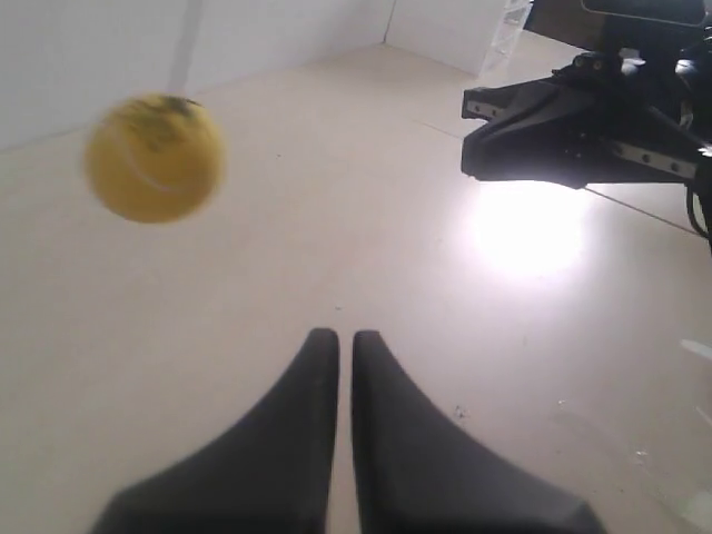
closer to camera: the spot at pixel 422,324 or the spot at pixel 260,177?
The spot at pixel 422,324
What's farther from the viewpoint: the spot at pixel 180,46 or the spot at pixel 673,286?
The spot at pixel 180,46
Where along the depth axis is the spot at pixel 127,56, counting from the camera?
Approx. 644 mm
Looking at this photo, what's the depth of the spot at pixel 41,284?
Approx. 413 mm
From where this photo was taken, how far away is the spot at pixel 205,46?
Approx. 751 mm
If I drew a straight line from the spot at pixel 673,286 to the spot at pixel 180,46, how long would it be?
Approx. 650 mm
